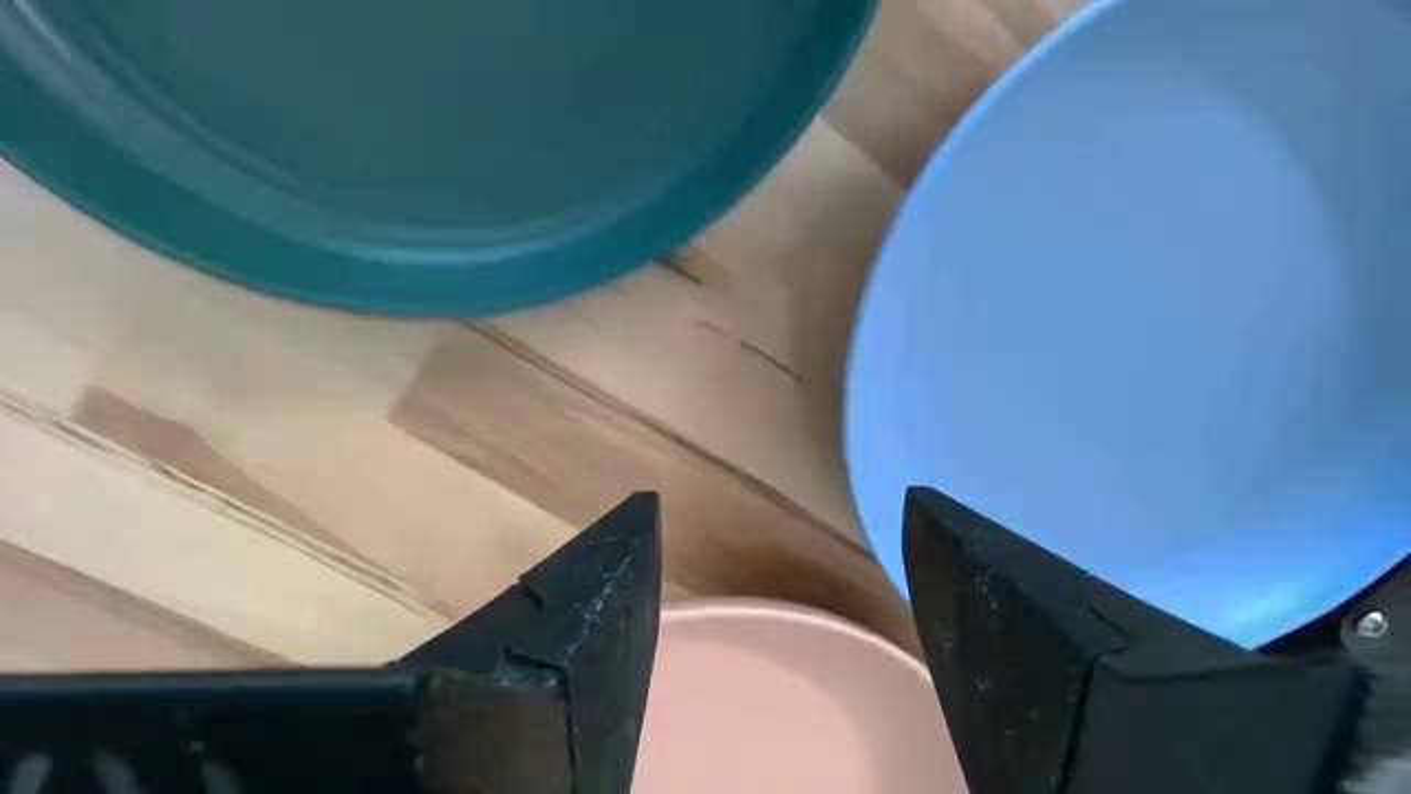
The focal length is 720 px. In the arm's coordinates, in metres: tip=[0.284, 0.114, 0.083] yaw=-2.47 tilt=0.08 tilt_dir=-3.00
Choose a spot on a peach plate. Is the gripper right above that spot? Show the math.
Peach plate: at (785, 704)
Where the gripper would land: (734, 331)
Gap right in the image ≈ 0.020 m
Gap up in the image ≈ -0.139 m
Image right, in the arm's axes = (cos(yaw), sin(yaw)) = (cos(-2.47), sin(-2.47)) = (-0.783, -0.622)
Image up, in the arm's axes = (-sin(yaw), cos(yaw)) = (0.622, -0.783)
Move = gap right × image right + gap up × image up = 0.020 × (-0.783, -0.622) + (-0.139) × (0.622, -0.783) = (-0.102, 0.096) m
New position = tip + move = (0.284, 0.114) + (-0.102, 0.096) = (0.182, 0.210) m
Length of the move = √((-0.102)² + 0.096²) = 0.140 m
Lined up (within 0.02 m)? 0.140 ≥ 0.02, so no
